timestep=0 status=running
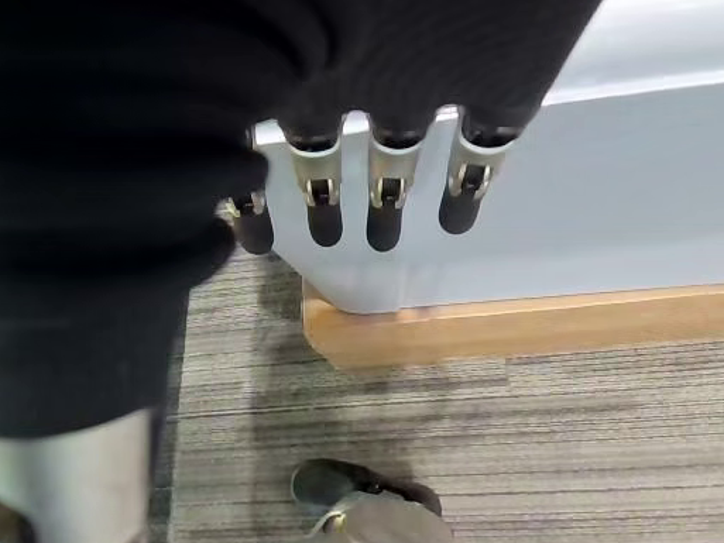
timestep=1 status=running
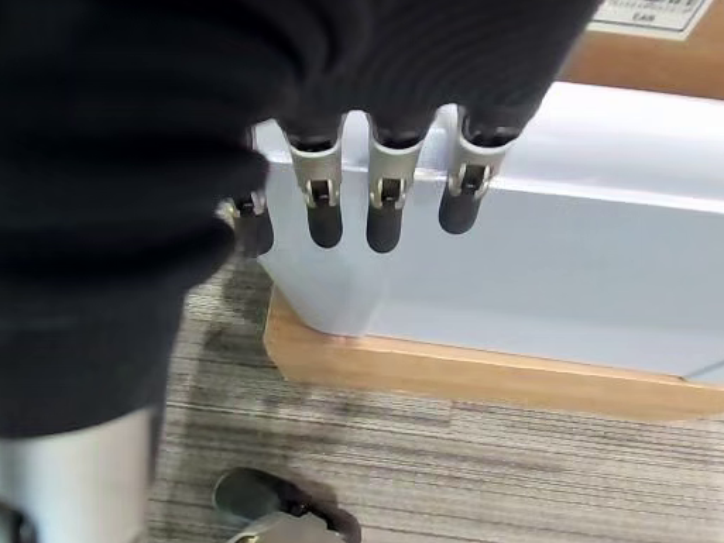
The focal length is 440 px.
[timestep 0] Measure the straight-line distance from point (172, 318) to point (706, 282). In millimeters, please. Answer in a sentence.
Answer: The distance is about 487 millimeters.
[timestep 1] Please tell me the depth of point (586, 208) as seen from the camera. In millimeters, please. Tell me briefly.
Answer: Roughly 189 millimeters from the viewpoint.
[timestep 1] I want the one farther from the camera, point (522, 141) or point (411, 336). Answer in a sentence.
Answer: It's point (411, 336).
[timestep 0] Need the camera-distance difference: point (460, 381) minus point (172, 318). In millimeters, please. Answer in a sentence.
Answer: Point (460, 381) sits 542 millimeters further back.
